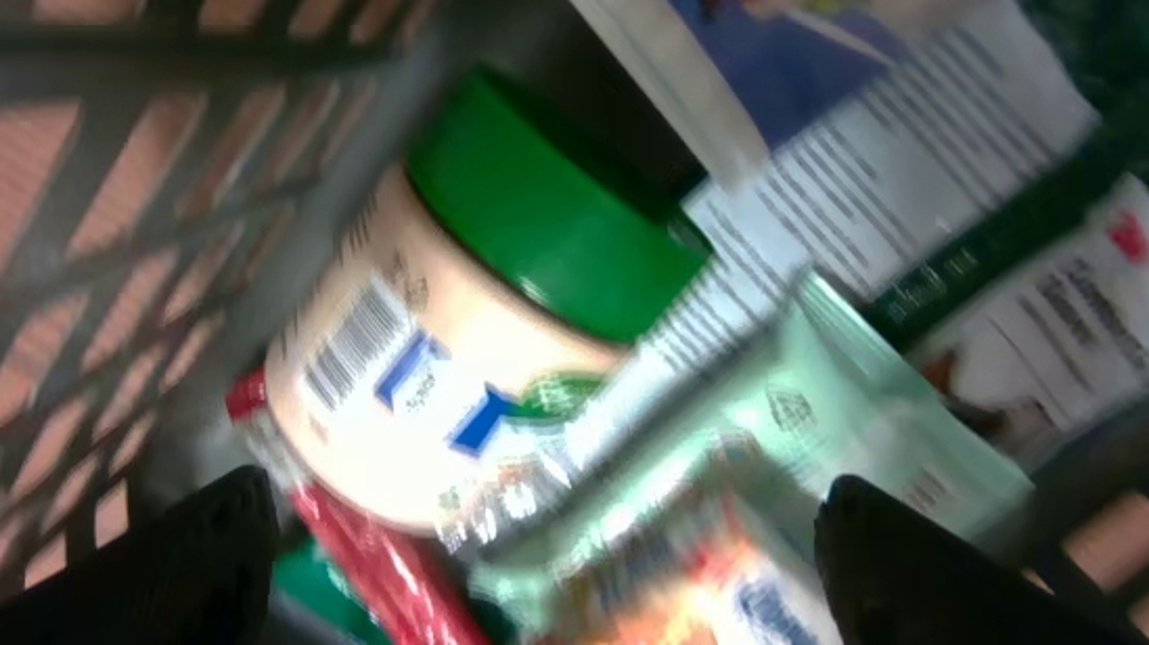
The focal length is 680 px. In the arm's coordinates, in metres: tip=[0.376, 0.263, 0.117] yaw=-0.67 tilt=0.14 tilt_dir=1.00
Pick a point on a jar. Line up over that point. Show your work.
Jar: at (513, 267)
Going straight down, the gripper lands at: (537, 399)
Error right in the picture ≈ -0.004 m
Error up in the picture ≈ 0.026 m
Picture right, in the arm's axes = (cos(yaw), sin(yaw)) = (cos(-0.67), sin(-0.67)) = (0.784, -0.621)
Picture up, in the arm's axes = (-sin(yaw), cos(yaw)) = (0.621, 0.784)
Move = error right × picture right + error up × picture up = -0.004 × (0.784, -0.621) + 0.026 × (0.621, 0.784) = (0.013, 0.023) m
Goal = tip + move = (0.376, 0.263) + (0.013, 0.023) = (0.389, 0.286) m
Length of the move = √(0.013² + 0.023²) = 0.026 m
Lined up before moving (within 0.02 m)? 0.026 ≥ 0.02, so no
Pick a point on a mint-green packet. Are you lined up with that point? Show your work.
Mint-green packet: at (819, 411)
Going straight down, the gripper lands at: (537, 399)
Error right in the picture ≈ 0.070 m
Error up in the picture ≈ -0.025 m
Picture right, in the arm's axes = (cos(yaw), sin(yaw)) = (cos(-0.67), sin(-0.67)) = (0.784, -0.621)
Picture up, in the arm's axes = (-sin(yaw), cos(yaw)) = (0.621, 0.784)
Move = error right × picture right + error up × picture up = 0.070 × (0.784, -0.621) + (-0.025) × (0.621, 0.784) = (0.039, -0.063) m
Goal = tip + move = (0.376, 0.263) + (0.039, -0.063) = (0.415, 0.200) m
Length of the move = √(0.039² + (-0.063)²) = 0.074 m
Lined up (within 0.02 m)? 0.074 ≥ 0.02, so no
